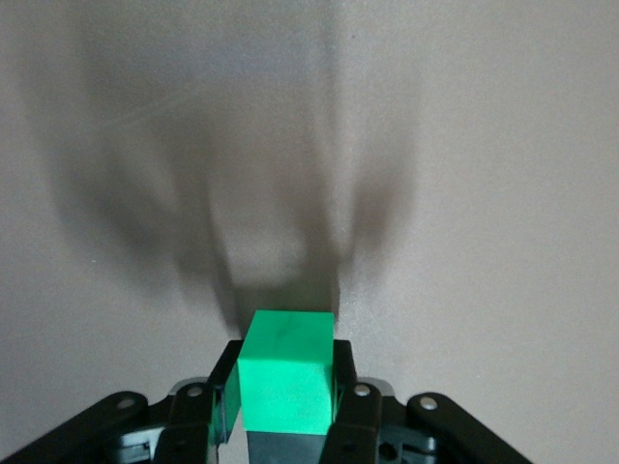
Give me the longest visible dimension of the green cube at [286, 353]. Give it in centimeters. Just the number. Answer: 4.6
